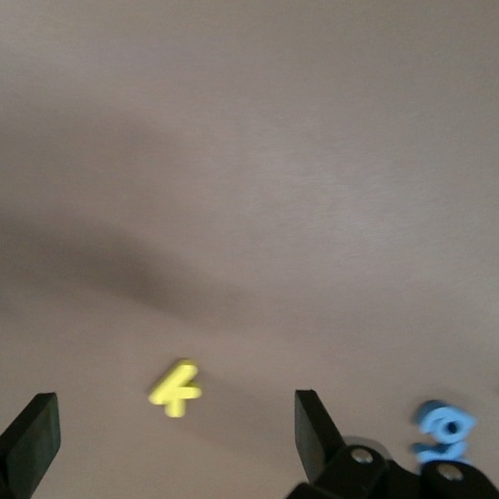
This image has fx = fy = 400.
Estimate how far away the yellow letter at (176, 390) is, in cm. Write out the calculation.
Actual size ≈ 3.2 cm
Endpoints: (163, 406), (197, 368)
Size in the image = √((197 − 163)² + (406 − 368)²) = 51 px
Distance from the camera = focal length × actual size / size in the image = 400 × 3.2 / 51 = 25.1 cm
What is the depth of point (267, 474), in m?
0.278
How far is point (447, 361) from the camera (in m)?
0.267
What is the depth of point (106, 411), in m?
0.260
